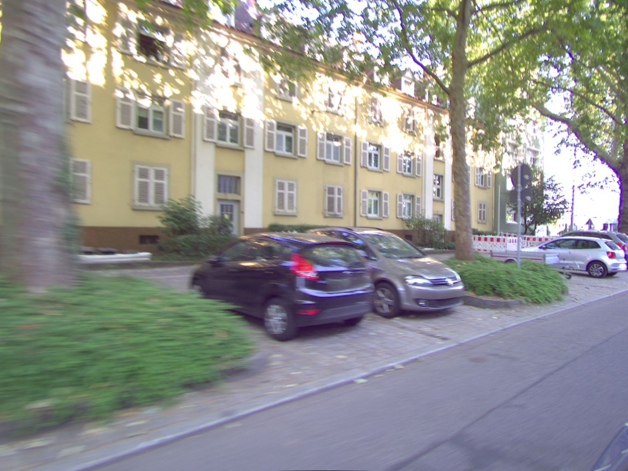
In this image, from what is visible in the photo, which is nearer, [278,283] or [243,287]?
[278,283]

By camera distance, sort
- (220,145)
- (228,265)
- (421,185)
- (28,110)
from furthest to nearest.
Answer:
(421,185)
(220,145)
(228,265)
(28,110)

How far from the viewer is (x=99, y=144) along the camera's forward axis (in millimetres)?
15101

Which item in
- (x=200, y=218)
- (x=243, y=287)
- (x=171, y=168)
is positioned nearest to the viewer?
(x=243, y=287)

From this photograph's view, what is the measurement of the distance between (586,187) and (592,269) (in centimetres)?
2173

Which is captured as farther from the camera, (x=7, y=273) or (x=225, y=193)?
(x=225, y=193)

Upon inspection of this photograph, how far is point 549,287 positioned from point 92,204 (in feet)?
50.1

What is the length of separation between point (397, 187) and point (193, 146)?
14.0m

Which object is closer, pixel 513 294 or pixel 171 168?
pixel 513 294

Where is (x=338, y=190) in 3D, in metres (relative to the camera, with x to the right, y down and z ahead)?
(1.42, -2.54, 22.63)

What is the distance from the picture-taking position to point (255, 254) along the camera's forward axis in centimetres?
625

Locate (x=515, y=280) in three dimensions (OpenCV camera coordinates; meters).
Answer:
(4.41, 0.94, 8.43)

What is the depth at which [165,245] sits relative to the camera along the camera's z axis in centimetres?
1407

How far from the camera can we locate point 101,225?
15.2 meters

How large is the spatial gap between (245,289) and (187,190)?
12.4 meters

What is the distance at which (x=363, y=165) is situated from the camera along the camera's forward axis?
23925mm

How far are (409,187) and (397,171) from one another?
1.57m

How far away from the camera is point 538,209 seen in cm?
3160

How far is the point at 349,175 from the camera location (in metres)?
23.3

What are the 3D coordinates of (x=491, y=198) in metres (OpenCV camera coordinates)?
(15.71, -3.14, 33.93)

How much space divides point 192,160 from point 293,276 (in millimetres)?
13605

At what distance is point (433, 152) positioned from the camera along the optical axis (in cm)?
2816

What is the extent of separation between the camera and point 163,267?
1256 cm
